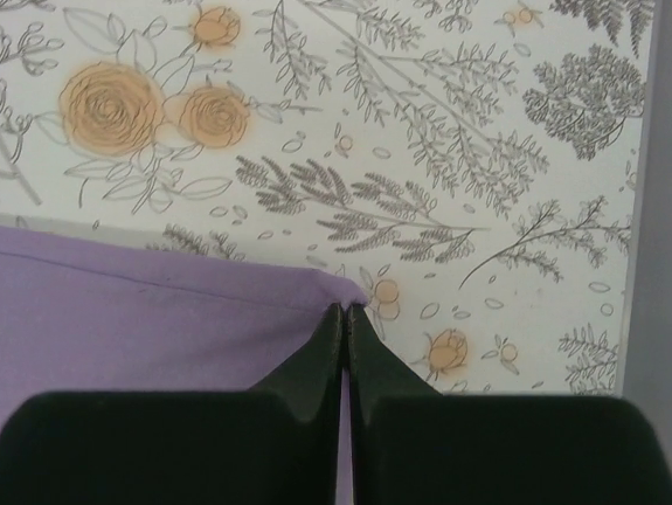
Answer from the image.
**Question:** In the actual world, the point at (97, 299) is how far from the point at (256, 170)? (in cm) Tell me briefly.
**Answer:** Approximately 8.1cm.

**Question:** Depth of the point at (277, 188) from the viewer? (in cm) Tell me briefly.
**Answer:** Estimated at 19.6cm.

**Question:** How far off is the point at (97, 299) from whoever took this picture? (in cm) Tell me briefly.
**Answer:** Depth: 17.9cm.

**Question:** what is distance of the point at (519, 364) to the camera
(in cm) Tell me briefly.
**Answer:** Close to 20.6cm.

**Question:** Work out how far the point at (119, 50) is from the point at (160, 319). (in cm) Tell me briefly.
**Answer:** Around 11.2cm.

